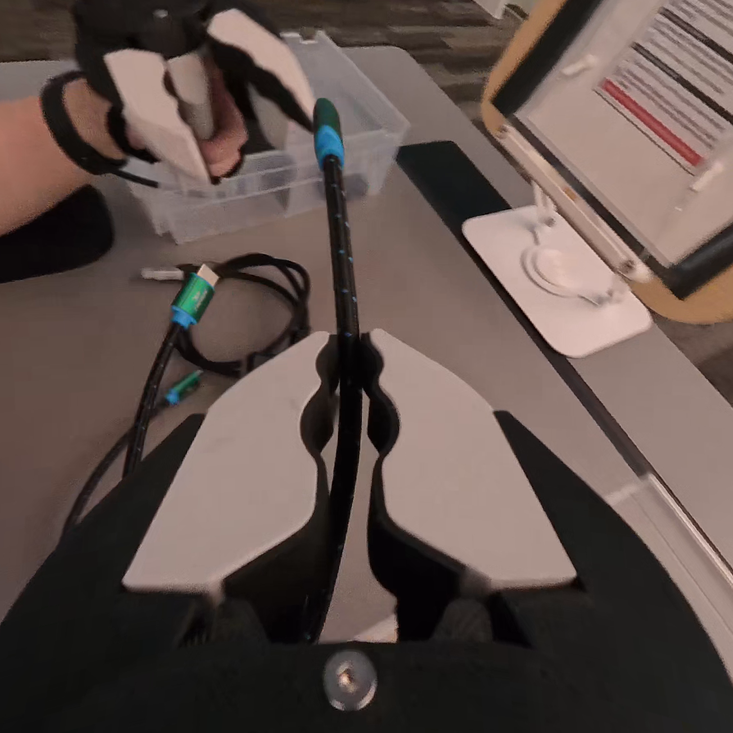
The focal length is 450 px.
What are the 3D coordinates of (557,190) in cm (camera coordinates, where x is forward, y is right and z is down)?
(43.6, 18.2, -16.8)

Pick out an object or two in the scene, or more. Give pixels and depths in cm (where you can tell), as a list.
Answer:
- framed board [692, 58]: 36.0 cm
- white stand [570, 298]: 56.1 cm
- black braided cable [342, 245]
- clear bin [225, 204]

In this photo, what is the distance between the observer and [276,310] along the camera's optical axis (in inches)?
18.44

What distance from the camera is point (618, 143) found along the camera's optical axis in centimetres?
40.3

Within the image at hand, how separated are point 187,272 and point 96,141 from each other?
14.1 cm

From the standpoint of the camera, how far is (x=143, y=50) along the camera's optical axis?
0.243 m

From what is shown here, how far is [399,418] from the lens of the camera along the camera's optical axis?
0.311ft

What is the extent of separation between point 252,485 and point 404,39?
3058 millimetres

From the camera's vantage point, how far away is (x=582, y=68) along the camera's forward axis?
420 mm

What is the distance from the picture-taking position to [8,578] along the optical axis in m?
0.305

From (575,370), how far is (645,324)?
136mm

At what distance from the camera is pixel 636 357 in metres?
0.536

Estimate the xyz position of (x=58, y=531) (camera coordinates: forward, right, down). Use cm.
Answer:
(32.6, -22.5, 12.0)

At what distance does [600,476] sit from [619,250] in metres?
0.211

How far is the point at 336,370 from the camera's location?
12.5 centimetres
